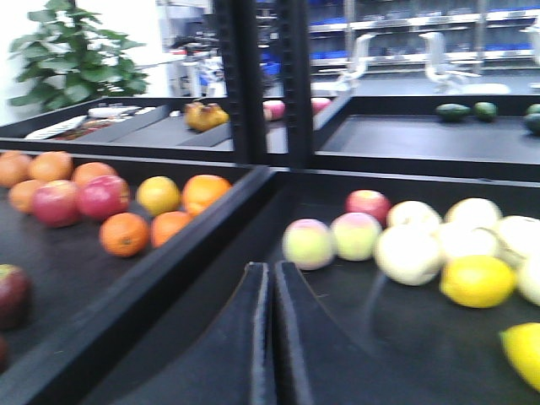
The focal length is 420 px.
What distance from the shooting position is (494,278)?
0.513 meters

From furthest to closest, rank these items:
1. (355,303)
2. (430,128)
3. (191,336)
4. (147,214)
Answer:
(430,128), (147,214), (355,303), (191,336)

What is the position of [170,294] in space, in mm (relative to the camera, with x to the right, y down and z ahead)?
(-124, 135, 539)

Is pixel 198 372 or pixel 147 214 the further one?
pixel 147 214

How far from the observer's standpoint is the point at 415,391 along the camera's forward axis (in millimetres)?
62

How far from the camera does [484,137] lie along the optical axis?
47.58 inches

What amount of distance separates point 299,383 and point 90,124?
5.696 feet

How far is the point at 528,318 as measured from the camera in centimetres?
51.2

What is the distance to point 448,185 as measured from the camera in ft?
2.493

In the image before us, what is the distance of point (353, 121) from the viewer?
1487 mm

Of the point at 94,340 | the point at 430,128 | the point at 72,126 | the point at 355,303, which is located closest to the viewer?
the point at 94,340

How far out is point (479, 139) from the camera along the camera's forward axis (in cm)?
119.5

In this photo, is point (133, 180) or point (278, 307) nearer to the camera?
point (278, 307)

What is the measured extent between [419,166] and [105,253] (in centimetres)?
64.0

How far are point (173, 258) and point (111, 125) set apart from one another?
114.0 cm

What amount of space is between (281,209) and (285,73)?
272 mm

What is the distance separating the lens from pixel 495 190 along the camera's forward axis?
73.5 cm

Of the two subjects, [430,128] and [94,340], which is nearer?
[94,340]

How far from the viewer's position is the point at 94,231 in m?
0.829

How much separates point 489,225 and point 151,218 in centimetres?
62.3

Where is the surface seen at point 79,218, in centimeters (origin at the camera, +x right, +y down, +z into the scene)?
(-38.8, 5.8, 86.9)

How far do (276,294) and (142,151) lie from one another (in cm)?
110.4

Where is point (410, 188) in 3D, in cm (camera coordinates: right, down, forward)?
(27.0, -0.3, 78.8)
